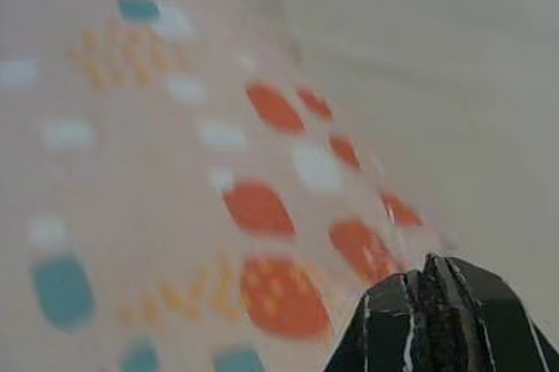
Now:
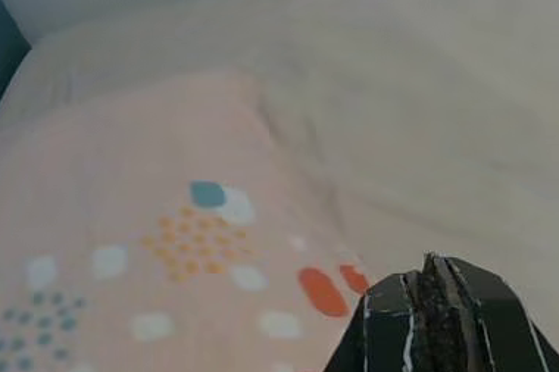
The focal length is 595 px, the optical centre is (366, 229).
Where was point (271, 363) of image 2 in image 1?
[211, 170]
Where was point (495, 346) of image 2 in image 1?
on the gripper
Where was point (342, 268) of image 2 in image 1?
[299, 91]
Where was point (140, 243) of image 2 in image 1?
[55, 54]
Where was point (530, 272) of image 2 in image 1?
[512, 126]
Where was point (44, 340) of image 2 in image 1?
out of view
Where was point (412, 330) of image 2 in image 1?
on the gripper
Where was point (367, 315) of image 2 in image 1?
on the gripper
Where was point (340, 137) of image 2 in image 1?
out of view
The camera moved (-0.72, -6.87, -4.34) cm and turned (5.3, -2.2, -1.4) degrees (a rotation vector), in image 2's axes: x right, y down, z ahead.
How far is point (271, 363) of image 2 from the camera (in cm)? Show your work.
In image 1: (211, 170)
Lens distortion: small
Corrected for the turn = (211, 170) rotated by (-5.3, 2.2, 1.4) degrees = (237, 222)
Shift in y = 222 - 363 = -141 px
Pixels from centre = 222 - 229 = -7 px
Depth = (focal length · move down - pixels from centre · move ahead) / shift = (595 · (-6.87) - (-7) · (-4.34)) / (-141) = (-4087.65 - 30.38) / (-141) = -4118.03 / (-141) = 29.2 cm
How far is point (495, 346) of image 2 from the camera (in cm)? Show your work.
In image 1: it moves with the camera, so can't triangulate
Depth by eye ≈ 7.3 cm
